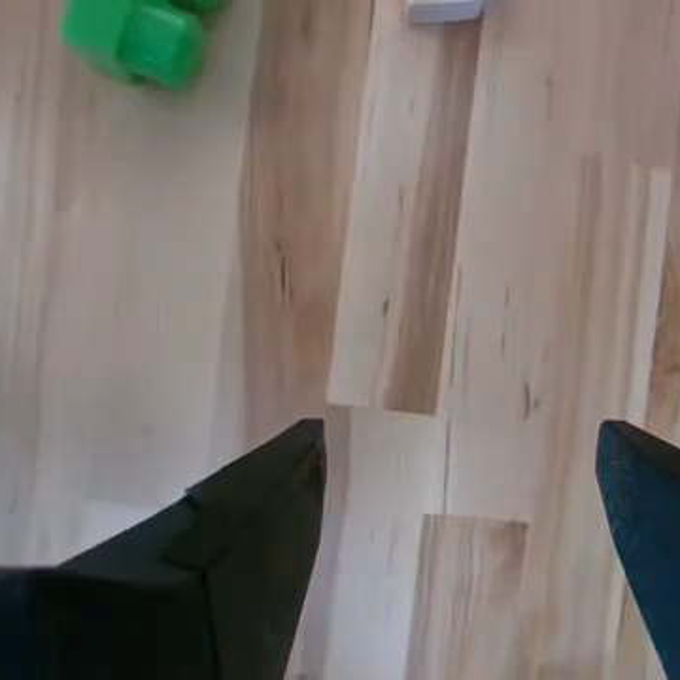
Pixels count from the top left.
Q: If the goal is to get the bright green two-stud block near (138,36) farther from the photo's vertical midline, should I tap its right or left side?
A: right
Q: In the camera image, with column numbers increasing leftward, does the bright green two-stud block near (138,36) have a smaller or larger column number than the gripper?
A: larger
